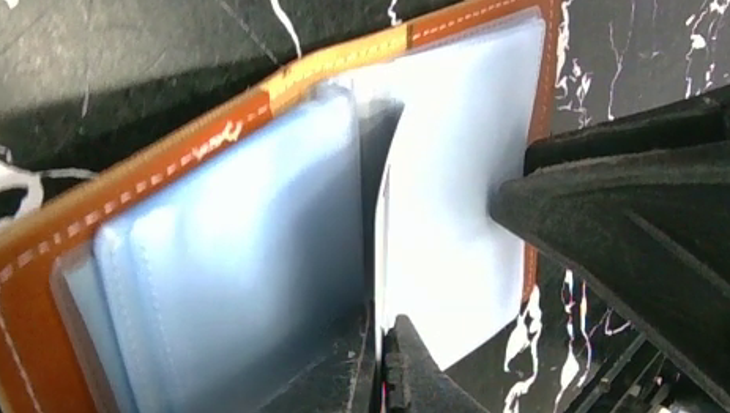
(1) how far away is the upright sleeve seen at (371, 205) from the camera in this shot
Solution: ~0.142m
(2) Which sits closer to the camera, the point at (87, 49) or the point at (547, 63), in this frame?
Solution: the point at (87, 49)
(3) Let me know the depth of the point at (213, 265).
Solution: ~0.113m
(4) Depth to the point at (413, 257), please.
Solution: ~0.165m
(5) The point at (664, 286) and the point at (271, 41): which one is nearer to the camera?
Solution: the point at (271, 41)
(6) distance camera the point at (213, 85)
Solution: ~0.122m
